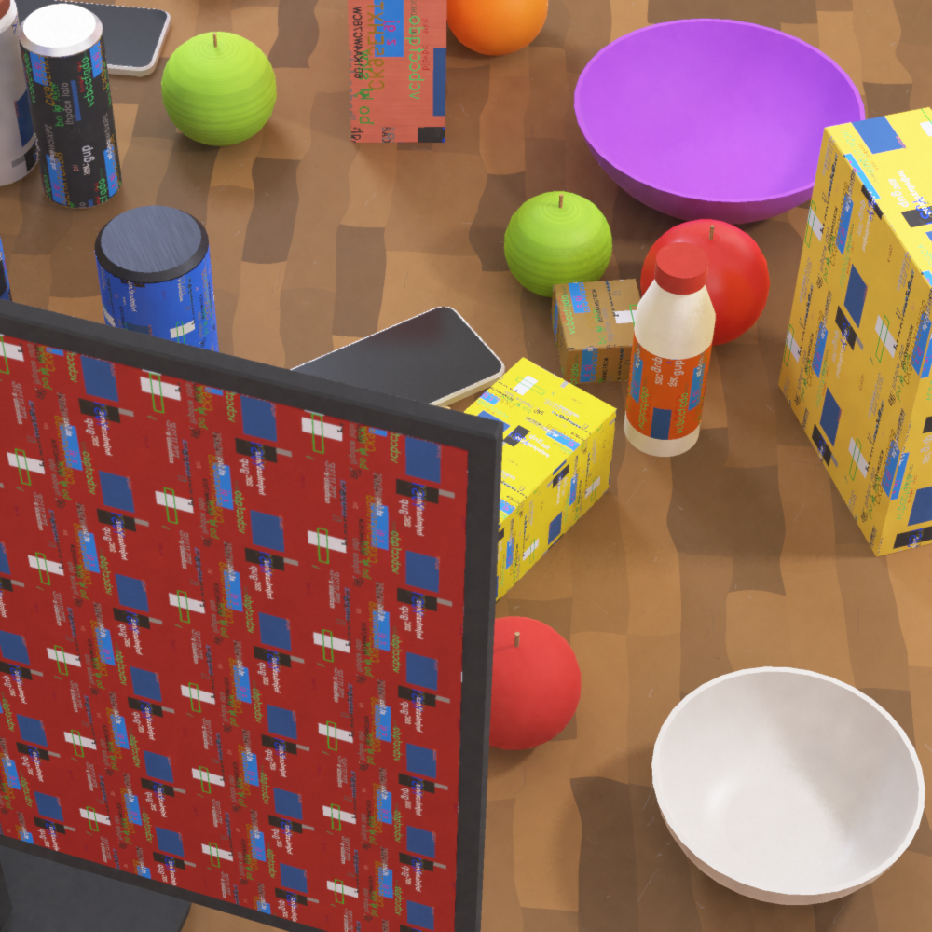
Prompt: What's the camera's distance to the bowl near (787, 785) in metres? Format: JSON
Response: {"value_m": 1.16}

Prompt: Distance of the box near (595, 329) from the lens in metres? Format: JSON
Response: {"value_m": 1.35}

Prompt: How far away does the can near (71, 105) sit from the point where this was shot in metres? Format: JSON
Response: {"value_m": 1.39}

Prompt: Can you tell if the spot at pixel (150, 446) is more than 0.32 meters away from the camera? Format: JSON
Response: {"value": true}

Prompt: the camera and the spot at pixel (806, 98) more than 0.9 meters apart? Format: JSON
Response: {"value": true}

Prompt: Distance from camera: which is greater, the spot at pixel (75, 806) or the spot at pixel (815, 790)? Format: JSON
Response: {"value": "spot at pixel (815, 790)"}

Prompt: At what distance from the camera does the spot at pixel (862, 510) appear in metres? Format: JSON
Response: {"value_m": 1.27}

